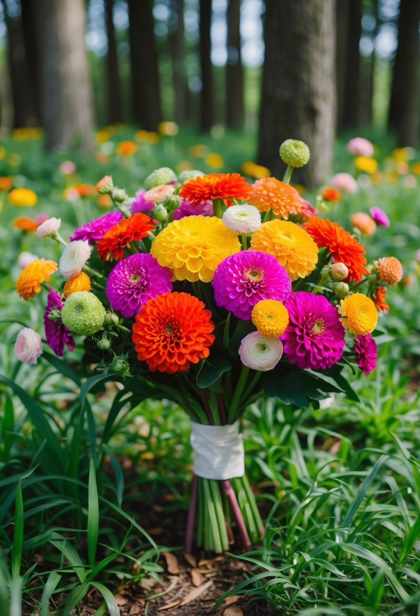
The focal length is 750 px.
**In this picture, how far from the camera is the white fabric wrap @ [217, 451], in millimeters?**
792 millimeters

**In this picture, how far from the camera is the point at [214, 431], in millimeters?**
787 millimeters

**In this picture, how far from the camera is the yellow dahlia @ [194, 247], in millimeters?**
681 millimeters

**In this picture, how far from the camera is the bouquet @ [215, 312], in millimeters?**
736 millimeters

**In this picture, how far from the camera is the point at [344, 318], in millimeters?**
699 millimeters

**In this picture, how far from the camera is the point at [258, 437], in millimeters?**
974 millimeters

